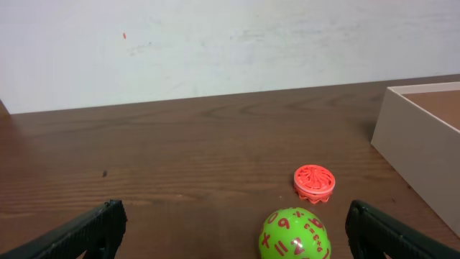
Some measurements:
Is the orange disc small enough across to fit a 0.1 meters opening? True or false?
True.
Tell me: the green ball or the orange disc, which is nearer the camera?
The green ball is nearer.
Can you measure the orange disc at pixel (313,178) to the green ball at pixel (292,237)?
Straight line: 0.124 meters.
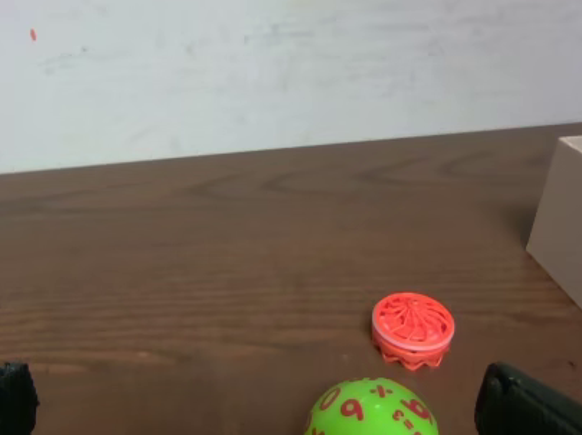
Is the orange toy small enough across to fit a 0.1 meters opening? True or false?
True.
